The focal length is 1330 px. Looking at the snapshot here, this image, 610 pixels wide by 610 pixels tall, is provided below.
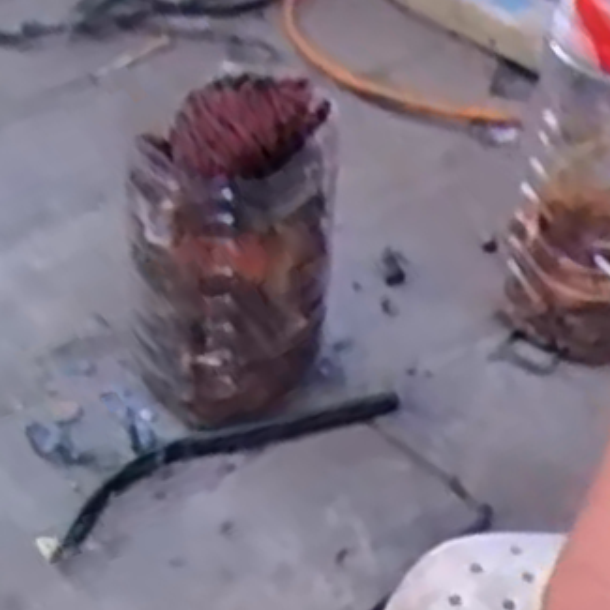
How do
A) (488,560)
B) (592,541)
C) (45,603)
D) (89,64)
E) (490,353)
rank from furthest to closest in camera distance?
(89,64), (490,353), (45,603), (488,560), (592,541)

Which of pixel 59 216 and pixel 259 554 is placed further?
pixel 59 216

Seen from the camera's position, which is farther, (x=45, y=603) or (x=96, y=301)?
(x=96, y=301)

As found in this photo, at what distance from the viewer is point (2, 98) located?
0.951 meters

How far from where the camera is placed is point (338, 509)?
2.044 feet

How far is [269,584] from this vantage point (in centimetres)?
59.6

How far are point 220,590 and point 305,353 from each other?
13.7 cm

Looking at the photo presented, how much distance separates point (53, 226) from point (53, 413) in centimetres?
19.3

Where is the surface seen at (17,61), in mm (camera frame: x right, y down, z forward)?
(-214, -182, 993)

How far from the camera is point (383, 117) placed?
86.2 cm

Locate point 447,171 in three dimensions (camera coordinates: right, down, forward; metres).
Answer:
(0.087, -0.081, 0.823)

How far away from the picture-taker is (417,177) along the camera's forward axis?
0.812 metres

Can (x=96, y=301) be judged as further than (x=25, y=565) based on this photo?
Yes

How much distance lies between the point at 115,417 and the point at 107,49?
1.245ft

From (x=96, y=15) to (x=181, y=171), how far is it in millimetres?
476

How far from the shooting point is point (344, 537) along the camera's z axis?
61.6 centimetres

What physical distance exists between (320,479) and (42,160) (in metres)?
0.355

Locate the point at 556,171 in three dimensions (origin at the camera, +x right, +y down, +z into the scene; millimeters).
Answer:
(127, -67, 685)

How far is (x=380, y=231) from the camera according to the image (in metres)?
0.770

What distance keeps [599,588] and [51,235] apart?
53.2 cm

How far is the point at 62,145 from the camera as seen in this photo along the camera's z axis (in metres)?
0.893

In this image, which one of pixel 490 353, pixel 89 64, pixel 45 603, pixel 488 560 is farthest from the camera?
pixel 89 64

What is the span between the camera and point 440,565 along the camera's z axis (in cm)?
54.4
